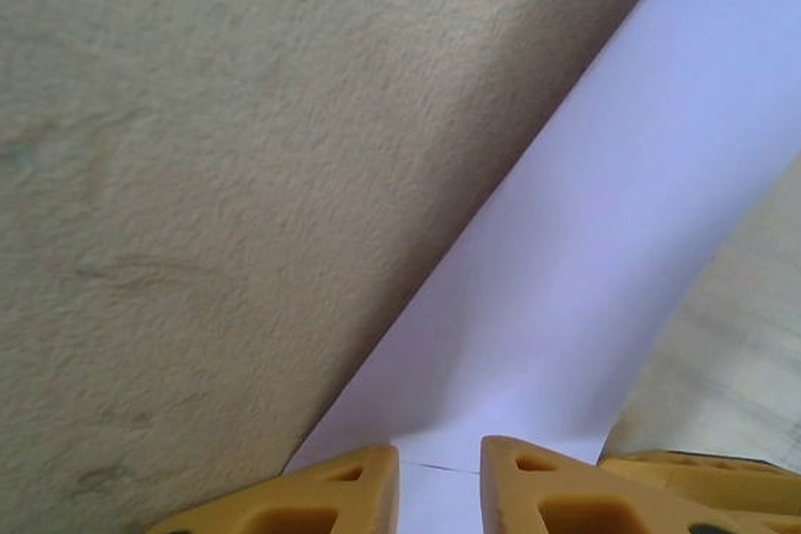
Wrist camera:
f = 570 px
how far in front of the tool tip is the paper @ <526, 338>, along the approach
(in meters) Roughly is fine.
about 0.02 m

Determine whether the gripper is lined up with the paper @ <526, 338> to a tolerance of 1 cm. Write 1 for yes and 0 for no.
0

